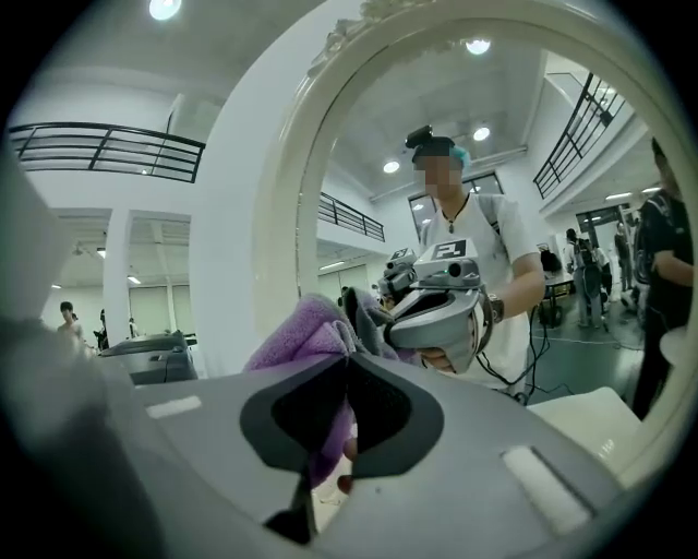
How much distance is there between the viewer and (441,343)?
147 mm

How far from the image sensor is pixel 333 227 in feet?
12.864

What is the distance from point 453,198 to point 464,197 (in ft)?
0.129

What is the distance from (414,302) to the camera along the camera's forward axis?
8.02 inches

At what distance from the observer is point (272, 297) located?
16.9cm

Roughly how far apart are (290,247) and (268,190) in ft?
0.225

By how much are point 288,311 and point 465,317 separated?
18.3 centimetres

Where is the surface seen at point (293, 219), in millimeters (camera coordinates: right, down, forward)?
(-62, -62, 177)

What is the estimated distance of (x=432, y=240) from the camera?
587mm

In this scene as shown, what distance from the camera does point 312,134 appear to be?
0.510 feet

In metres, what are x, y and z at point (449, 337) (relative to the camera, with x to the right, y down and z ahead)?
(0.101, 0.064, 0.145)

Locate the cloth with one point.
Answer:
[300, 342]

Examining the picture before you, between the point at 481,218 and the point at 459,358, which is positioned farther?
the point at 481,218

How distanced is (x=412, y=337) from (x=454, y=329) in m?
0.043

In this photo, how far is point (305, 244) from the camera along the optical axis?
186mm

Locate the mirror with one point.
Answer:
(512,187)

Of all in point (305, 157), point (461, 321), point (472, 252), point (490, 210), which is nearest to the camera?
point (461, 321)

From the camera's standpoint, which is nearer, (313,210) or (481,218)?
(313,210)

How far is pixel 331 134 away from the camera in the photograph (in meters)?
0.168
